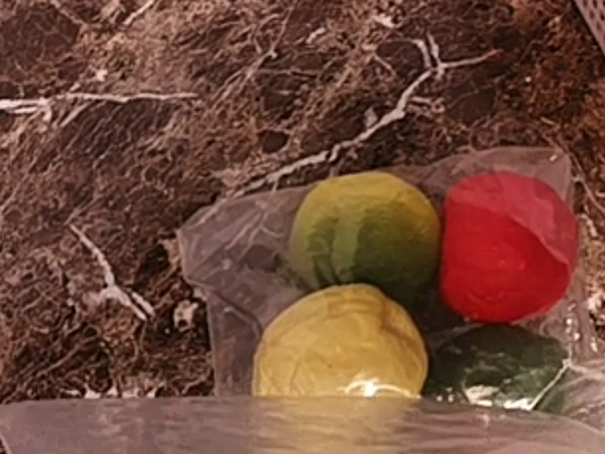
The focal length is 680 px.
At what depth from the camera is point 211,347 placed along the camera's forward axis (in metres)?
0.347

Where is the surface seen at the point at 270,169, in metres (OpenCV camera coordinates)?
(-0.018, -0.032, 0.384)

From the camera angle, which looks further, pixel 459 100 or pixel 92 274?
pixel 459 100

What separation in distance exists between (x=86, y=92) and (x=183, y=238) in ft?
0.383

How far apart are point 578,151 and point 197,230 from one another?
23.4 centimetres

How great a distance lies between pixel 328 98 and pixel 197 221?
0.108 metres

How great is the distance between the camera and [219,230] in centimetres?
36.8

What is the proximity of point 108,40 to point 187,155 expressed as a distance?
0.331 ft

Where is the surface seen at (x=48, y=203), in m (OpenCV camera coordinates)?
(-0.146, -0.013, 0.372)

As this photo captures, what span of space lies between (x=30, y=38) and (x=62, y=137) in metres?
0.083

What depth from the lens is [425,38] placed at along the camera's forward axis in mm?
420

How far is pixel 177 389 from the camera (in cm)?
33.9

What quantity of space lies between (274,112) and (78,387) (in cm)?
19.2

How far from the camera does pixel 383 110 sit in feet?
1.313

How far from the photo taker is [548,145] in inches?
15.58

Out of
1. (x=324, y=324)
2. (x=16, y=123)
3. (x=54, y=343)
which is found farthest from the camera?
(x=16, y=123)

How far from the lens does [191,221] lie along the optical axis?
0.371m

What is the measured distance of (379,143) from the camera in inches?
15.46

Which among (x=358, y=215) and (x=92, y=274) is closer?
(x=358, y=215)

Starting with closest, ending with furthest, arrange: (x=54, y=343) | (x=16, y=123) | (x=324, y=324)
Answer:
(x=324, y=324), (x=54, y=343), (x=16, y=123)

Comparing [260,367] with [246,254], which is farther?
[246,254]

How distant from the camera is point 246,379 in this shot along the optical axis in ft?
1.120

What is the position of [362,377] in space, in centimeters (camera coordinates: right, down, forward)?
(2.4, 6.1, 27.2)
